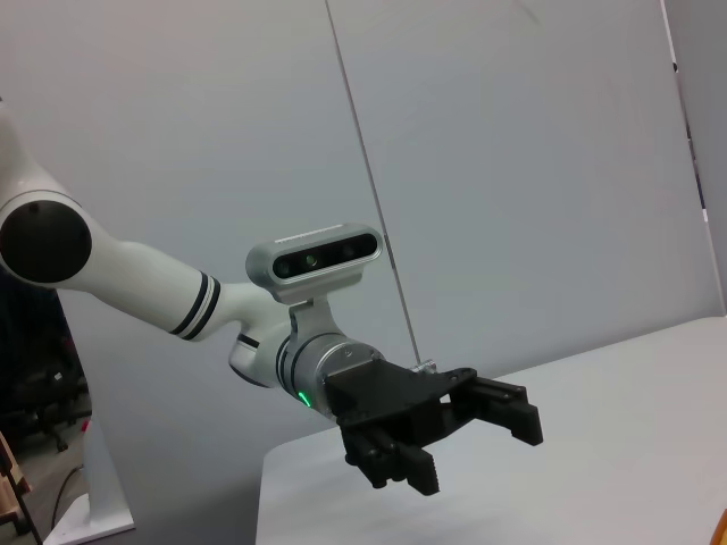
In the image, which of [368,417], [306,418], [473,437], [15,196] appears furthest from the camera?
[306,418]

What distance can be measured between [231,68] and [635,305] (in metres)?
0.625

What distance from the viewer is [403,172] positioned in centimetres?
90.8

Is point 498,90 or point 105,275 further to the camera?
point 498,90

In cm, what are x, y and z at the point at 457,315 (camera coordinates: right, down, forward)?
(11.8, 5.6, 94.6)

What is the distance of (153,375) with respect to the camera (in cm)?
91.0

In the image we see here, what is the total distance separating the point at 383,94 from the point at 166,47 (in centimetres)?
27.7

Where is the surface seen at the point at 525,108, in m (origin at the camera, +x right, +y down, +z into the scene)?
(0.202, -0.217, 0.905)

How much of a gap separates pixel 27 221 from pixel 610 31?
728 millimetres

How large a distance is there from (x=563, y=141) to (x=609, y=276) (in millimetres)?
195

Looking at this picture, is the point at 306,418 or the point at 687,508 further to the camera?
the point at 306,418

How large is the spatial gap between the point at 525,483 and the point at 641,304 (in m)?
0.407

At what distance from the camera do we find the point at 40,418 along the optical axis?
3.222 m

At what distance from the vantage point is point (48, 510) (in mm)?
2447

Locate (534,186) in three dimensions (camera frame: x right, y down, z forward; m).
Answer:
(0.219, -0.117, 0.923)

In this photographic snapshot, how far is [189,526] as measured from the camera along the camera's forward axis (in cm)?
94.4

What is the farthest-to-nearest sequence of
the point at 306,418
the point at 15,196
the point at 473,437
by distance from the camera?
1. the point at 306,418
2. the point at 473,437
3. the point at 15,196

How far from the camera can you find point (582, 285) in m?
0.947

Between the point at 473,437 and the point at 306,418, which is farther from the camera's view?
the point at 306,418

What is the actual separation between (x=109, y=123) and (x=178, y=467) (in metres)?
0.460

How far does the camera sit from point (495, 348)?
0.957 m

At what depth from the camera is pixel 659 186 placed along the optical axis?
0.930 metres

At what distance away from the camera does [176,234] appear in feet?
2.958
